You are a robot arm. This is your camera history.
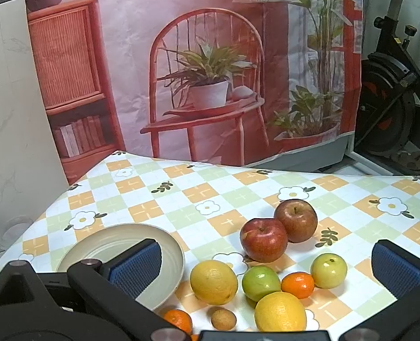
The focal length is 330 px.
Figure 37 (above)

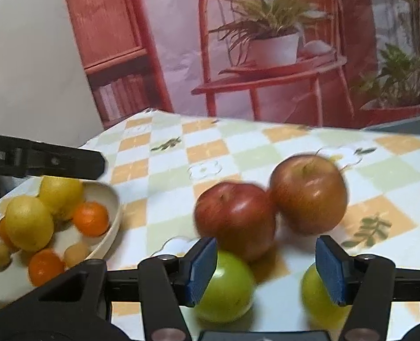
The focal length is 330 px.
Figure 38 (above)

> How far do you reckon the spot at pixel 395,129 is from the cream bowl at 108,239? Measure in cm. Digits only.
102.8
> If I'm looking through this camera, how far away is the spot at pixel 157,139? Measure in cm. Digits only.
52.3
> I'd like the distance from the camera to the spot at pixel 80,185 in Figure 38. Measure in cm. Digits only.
36.0
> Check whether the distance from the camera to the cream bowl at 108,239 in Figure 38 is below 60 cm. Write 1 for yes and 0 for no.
1
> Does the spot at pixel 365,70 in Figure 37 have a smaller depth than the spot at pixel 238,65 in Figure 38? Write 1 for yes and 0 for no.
0
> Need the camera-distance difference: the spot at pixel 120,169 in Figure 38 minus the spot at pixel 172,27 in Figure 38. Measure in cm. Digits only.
-33.9
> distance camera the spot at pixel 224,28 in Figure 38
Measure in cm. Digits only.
81.2
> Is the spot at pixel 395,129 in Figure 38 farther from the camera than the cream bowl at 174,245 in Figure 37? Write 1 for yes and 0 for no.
1
